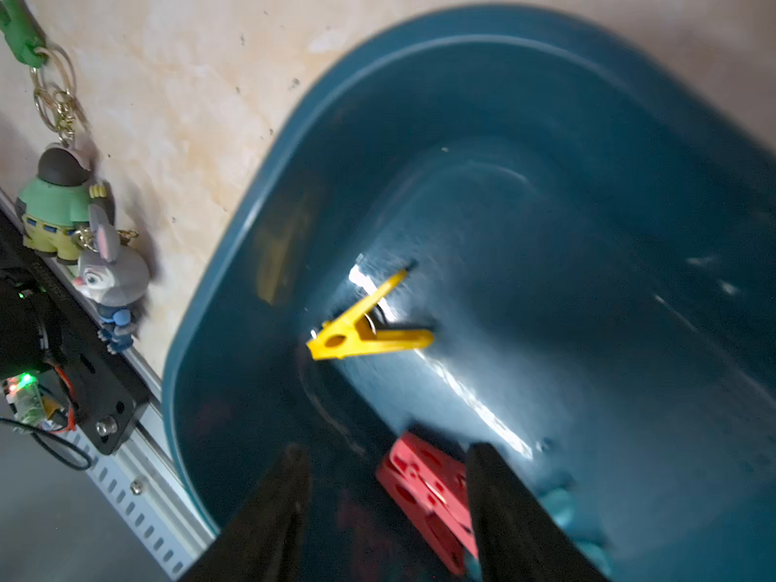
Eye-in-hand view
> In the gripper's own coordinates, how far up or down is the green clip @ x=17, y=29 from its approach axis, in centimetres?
Up 13 cm
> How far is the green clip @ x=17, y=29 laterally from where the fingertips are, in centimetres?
Left 20 cm
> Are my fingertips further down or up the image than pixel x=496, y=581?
Up
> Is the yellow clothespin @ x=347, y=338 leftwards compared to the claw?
Yes
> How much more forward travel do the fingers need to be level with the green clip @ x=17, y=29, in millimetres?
Around 154 mm
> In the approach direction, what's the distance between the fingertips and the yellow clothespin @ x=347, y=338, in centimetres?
Around 5 cm
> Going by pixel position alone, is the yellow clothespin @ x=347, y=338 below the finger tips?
No
